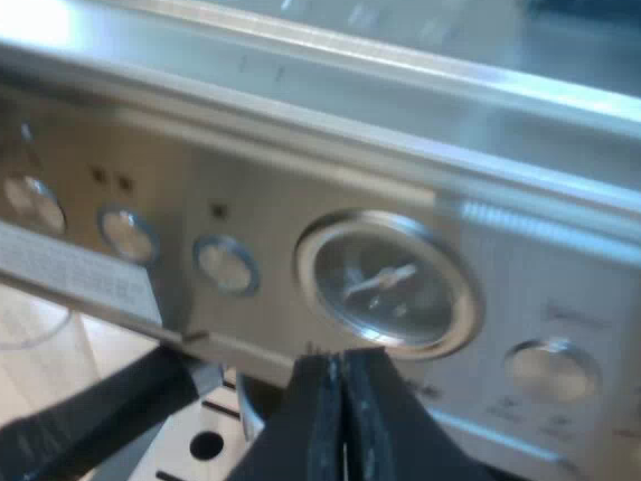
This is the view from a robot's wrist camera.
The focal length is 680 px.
[request] The surface at (28, 260) vs the round pressure gauge seen at (387, 283), which is nearer the lens?
[reply] round pressure gauge seen at (387, 283)
[request] Tell me how far into the scene the surface at (216, 442) sits, measured from the camera. I need it in millimeters. Roughly is fine. Leave out the unit.
[reply] 384
[request] Checking: how far is the surface at (368, 359) from my camera right now, in millimeters? Roughly is fine. Leave out the unit.
[reply] 106
[request] Not the pixel distance, the real one: how far is the surface at (368, 359) from the round pressure gauge seen at (387, 283), in millimeters? Roughly is fine. Leave out the unit.
[reply] 61
[request] The surface at (461, 365) or the surface at (312, 92), farther from camera?
[reply] surface at (461, 365)
[request] How far from the camera would you say the surface at (624, 234) is, in millimeters? Roughly is fine. Leave out the unit.
[reply] 127
[request] how far between the surface at (33, 15) and the surface at (461, 365)
I need it in millimeters. Roughly is fine. Leave out the unit.
[reply] 134
